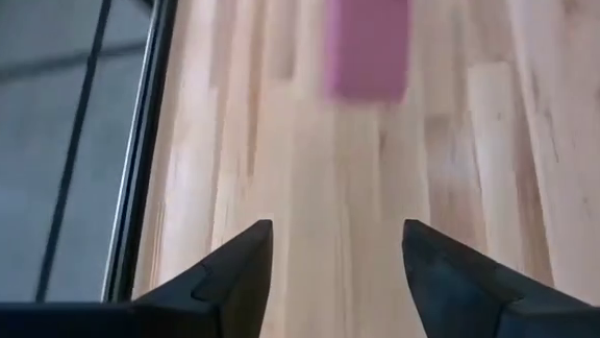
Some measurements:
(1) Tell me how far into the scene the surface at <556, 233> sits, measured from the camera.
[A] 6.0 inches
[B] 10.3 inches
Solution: B
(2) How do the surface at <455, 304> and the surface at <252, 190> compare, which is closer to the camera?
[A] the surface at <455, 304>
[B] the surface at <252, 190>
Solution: A
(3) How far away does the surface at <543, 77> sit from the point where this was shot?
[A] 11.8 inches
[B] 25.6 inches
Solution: A
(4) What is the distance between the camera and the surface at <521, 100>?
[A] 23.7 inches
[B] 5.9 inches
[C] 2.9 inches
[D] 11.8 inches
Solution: D
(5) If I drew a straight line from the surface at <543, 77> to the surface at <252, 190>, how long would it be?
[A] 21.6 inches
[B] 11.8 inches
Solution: B
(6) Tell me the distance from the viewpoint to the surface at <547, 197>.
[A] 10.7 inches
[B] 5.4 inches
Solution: A
